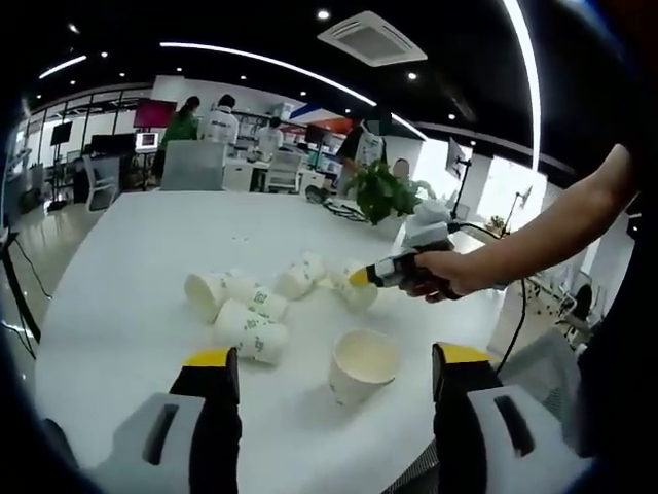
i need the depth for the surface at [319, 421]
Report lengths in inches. 7.4 in
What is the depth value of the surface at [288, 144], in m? 4.855 m
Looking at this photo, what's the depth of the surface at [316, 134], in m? 3.787 m
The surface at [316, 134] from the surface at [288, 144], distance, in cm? 136.4 cm
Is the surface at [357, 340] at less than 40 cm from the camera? yes
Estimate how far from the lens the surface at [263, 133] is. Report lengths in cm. 358.5 cm
